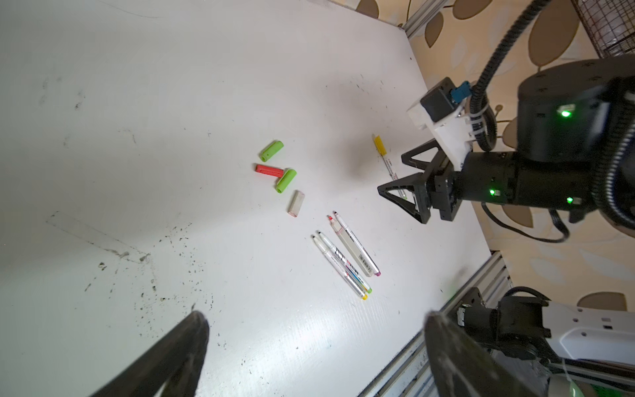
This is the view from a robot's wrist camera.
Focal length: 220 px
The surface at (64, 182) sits 21.2 centimeters from the camera.
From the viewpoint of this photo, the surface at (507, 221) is 62.1 centimeters away.
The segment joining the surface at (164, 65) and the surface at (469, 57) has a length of 74.9 centimeters.
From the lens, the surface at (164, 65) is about 28.9 centimeters away.
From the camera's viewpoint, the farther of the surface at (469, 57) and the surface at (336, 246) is the surface at (469, 57).
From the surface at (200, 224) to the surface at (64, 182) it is 12.4 centimeters.
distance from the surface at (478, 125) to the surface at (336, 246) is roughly 23.3 centimeters
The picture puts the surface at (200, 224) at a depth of 26.3 centimeters.
